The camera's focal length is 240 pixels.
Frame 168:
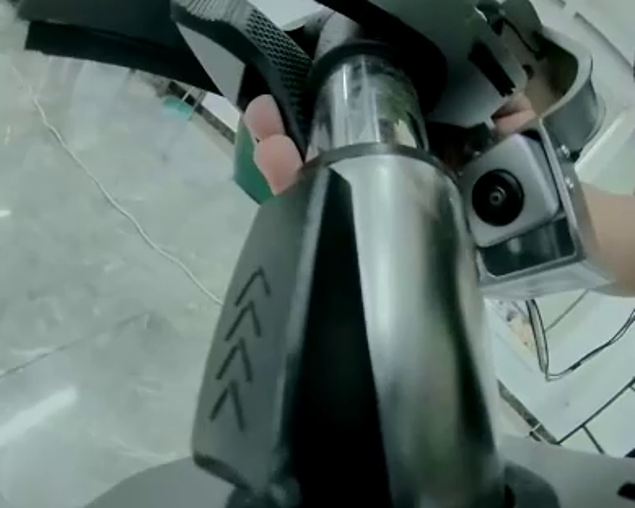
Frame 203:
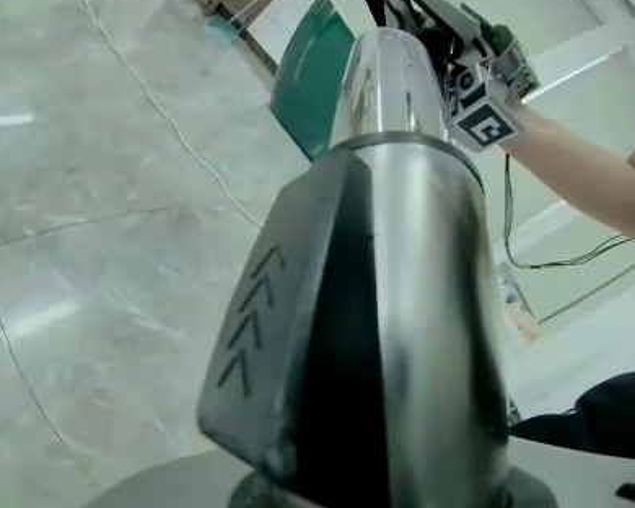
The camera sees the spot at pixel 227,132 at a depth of 0.89 meters.
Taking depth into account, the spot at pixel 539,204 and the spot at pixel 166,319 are 2.27 meters apart.
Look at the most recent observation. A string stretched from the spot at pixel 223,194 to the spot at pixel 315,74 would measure 0.90 meters.
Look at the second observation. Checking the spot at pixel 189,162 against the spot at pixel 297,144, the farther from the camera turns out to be the spot at pixel 297,144.
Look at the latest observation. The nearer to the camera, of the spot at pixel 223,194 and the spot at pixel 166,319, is the spot at pixel 166,319.
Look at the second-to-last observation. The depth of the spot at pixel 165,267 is 0.62 meters.
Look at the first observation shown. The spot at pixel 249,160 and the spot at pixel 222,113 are 1.27 meters apart.
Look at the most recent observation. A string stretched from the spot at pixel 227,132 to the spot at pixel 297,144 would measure 0.55 meters.
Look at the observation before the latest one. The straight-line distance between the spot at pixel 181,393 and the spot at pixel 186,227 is 0.56 meters.
